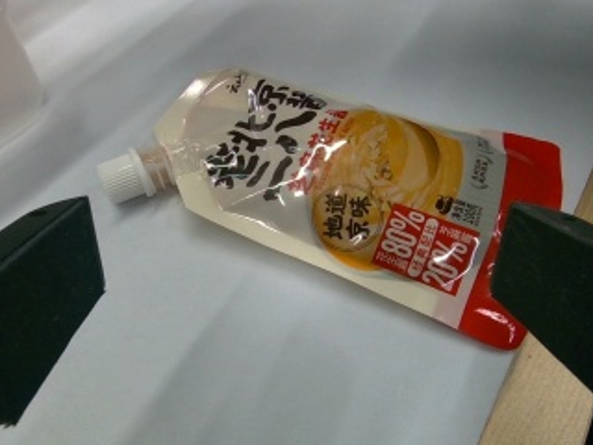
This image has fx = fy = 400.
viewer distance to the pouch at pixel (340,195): 14.7 cm
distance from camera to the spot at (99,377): 12.6 cm
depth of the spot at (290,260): 15.2 cm
